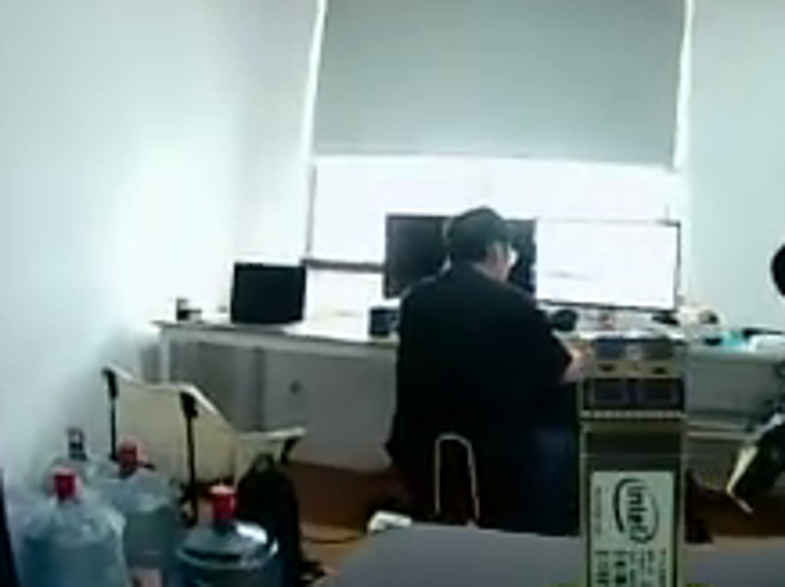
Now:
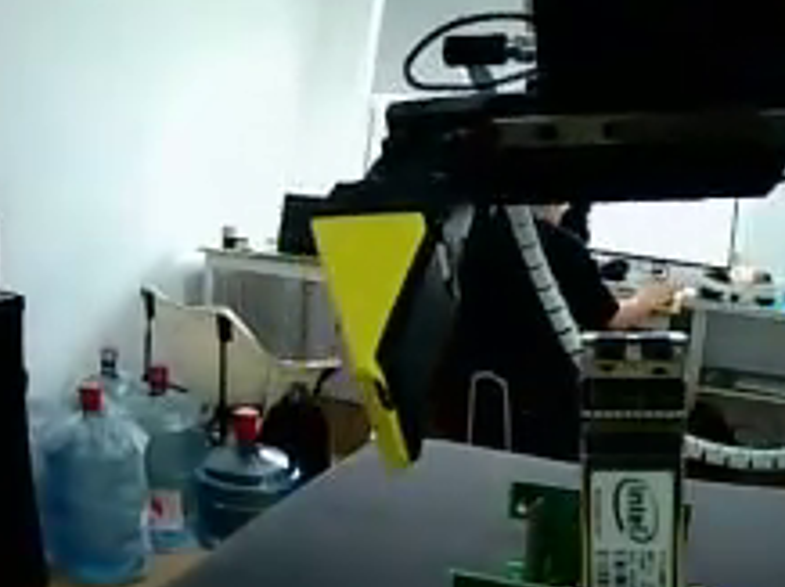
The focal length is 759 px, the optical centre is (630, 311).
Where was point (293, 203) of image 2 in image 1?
[243, 271]
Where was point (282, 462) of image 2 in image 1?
[260, 538]
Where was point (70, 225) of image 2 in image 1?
[28, 310]
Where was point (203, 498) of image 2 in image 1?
[184, 577]
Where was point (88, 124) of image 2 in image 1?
[40, 205]
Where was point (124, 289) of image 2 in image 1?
[84, 371]
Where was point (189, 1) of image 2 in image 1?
[131, 75]
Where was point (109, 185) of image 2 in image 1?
[64, 265]
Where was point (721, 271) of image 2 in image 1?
[668, 314]
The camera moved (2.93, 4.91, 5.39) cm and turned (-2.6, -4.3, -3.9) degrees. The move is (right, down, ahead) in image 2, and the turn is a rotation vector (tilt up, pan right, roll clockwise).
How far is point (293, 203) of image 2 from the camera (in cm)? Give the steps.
Same point in image 1: (243, 271)
Lens distortion: too large to triangulate
Estimated depth ≈ 265.5 cm
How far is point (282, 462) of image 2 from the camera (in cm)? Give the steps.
Same point in image 1: (260, 538)
Lens distortion: too large to triangulate
Estimated depth ≈ 155.3 cm
